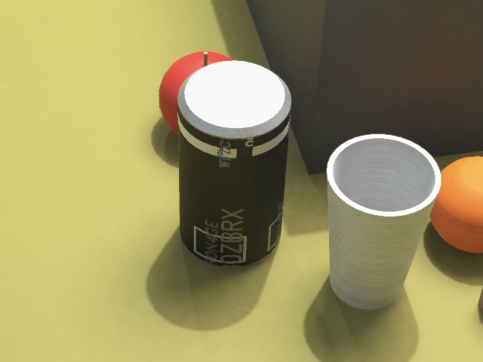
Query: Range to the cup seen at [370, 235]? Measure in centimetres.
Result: 66.4
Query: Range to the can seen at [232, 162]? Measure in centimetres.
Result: 67.1
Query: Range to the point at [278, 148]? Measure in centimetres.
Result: 68.1
